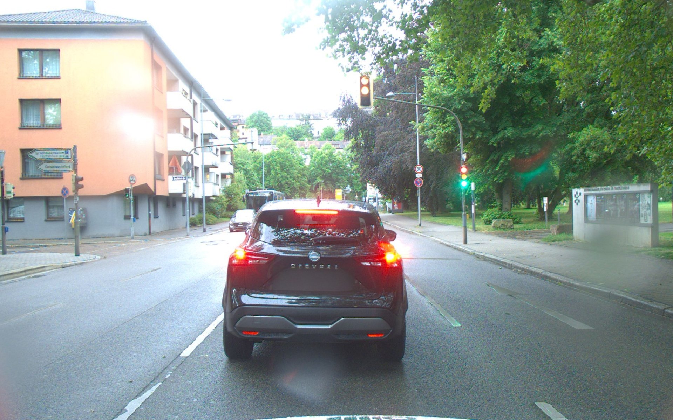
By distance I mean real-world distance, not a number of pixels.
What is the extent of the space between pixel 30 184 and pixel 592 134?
30.8 metres

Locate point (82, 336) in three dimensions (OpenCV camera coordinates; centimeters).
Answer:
(-319, 153, 694)

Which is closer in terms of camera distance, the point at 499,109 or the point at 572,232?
the point at 572,232

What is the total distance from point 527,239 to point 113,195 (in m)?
23.5

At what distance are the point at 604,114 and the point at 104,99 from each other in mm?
27867

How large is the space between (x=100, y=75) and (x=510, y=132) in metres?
23.8

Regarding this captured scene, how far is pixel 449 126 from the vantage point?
32.3m

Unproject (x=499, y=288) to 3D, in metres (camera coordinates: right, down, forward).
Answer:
(3.10, 1.54, 11.13)

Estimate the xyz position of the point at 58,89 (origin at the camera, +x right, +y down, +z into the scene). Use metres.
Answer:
(-16.53, -6.55, 33.00)

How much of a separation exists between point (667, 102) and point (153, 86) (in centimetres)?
2828

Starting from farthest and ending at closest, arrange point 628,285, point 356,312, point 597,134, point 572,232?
1. point 597,134
2. point 572,232
3. point 628,285
4. point 356,312

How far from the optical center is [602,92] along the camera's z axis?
31613mm

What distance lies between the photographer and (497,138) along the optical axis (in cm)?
3286

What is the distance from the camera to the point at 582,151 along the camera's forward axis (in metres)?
30.5

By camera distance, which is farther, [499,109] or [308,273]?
[499,109]

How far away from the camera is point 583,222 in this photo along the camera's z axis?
20.3m

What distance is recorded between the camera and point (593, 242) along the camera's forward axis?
19111 mm

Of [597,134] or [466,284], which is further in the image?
[597,134]

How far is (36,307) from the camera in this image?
964 centimetres

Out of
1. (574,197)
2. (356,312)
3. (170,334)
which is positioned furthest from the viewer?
(574,197)

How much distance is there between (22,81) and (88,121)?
4233 mm

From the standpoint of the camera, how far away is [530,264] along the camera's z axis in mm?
14877

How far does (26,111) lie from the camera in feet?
110
